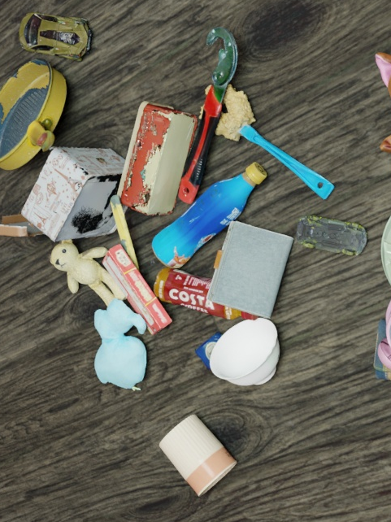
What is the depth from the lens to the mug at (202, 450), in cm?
123.0
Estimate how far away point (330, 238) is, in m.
1.092
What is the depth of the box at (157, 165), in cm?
117.9
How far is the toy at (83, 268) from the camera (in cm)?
127.7
